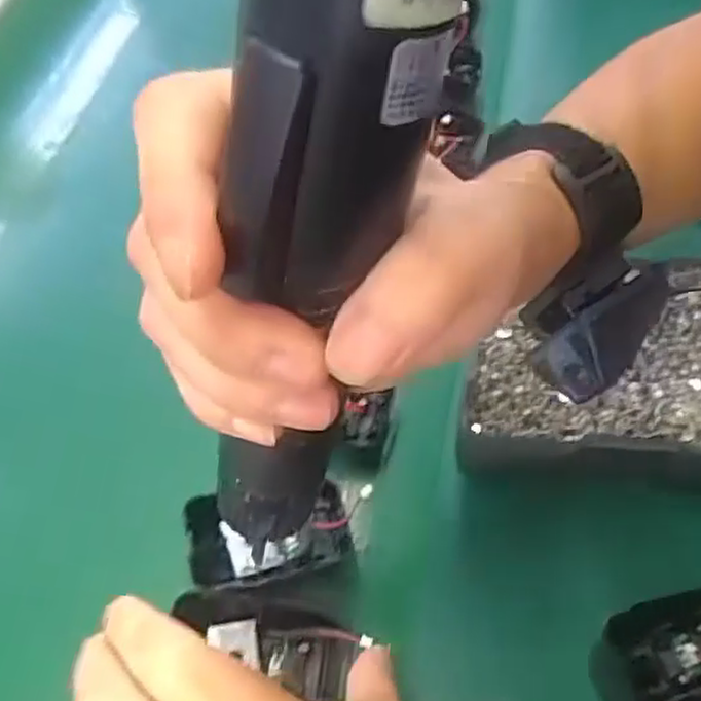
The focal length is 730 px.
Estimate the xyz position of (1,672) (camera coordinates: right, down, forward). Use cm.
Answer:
(-29.3, 27.8, 68.8)

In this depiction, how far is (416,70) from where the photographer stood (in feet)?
0.419

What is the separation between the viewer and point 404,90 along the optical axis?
13.0cm

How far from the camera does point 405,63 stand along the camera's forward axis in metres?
0.125

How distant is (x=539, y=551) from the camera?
1.242ft

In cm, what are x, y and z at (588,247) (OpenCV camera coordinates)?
(8.8, -3.8, 25.4)

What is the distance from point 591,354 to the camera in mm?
252

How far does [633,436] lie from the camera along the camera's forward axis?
1.067 feet

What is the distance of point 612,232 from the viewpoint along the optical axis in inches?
10.05

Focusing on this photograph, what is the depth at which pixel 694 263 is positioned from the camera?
1.197 ft

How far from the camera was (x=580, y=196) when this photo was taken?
0.802 ft

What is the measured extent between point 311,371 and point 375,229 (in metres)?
0.035

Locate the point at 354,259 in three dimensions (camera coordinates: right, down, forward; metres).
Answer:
(0.002, -0.021, 0.171)
